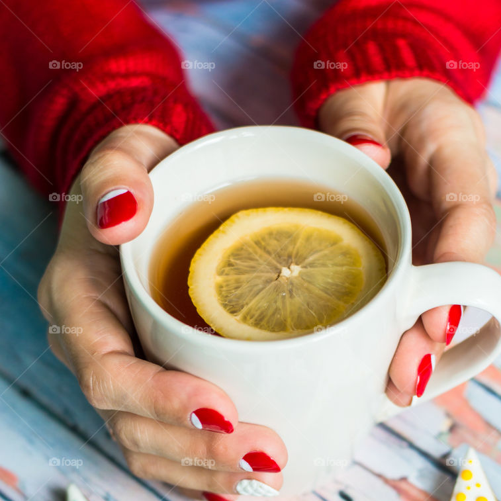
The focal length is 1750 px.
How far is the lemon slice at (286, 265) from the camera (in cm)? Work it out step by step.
Endpoints: (187, 276), (386, 276)
True size ≈ 6.6 cm
Size in pixels = 386 - 187 = 199 px
Distance from the camera = focal length × true size / size in pixels = 1750 × 6.6 / 199 = 58.0 cm
